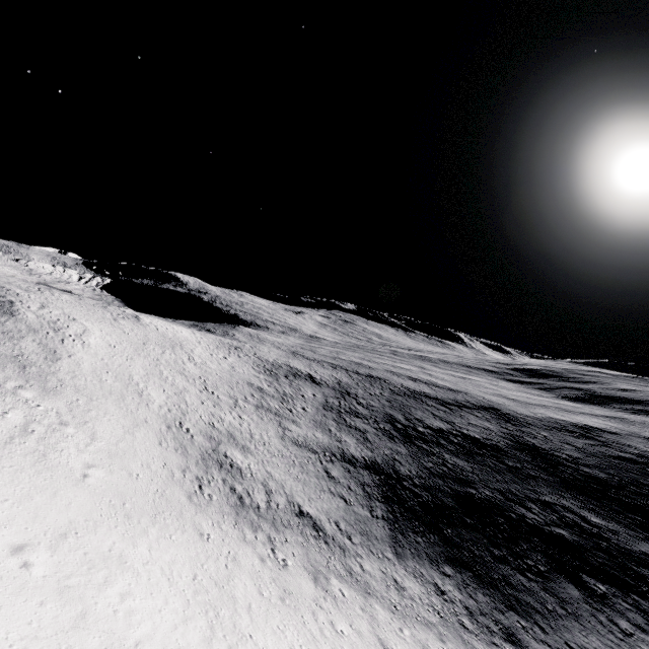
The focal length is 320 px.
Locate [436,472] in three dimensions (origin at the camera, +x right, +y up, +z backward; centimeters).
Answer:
(1517, -1998, -4394)

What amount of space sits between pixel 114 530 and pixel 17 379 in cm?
1667

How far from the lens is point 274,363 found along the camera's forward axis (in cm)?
7312

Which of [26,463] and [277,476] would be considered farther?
[277,476]

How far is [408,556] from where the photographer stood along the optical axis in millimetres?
29672

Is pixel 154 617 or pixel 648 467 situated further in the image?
pixel 648 467

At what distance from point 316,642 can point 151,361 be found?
36439 millimetres

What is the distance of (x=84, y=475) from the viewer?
2153 centimetres

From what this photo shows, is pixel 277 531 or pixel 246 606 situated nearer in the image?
pixel 246 606

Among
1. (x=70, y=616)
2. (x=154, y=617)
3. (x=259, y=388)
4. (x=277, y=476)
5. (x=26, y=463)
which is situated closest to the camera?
(x=70, y=616)

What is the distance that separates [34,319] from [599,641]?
58.1m

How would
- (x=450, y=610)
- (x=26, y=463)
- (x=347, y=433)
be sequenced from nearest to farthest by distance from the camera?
(x=26, y=463) → (x=450, y=610) → (x=347, y=433)

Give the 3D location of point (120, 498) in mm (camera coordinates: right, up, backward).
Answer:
(-13499, -11489, -21438)

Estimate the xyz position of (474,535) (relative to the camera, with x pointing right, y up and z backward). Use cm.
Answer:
(1533, -2166, -3325)

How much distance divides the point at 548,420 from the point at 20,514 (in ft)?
281

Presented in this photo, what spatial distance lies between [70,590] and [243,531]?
1354cm

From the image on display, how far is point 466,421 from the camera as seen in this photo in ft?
210

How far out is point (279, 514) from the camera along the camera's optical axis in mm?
28812

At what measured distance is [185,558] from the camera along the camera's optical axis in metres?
19.7

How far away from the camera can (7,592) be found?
39.2 feet

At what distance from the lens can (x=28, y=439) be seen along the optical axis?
70.5ft

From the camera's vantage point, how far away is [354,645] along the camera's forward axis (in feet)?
61.0

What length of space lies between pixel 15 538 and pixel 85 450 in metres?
9.90
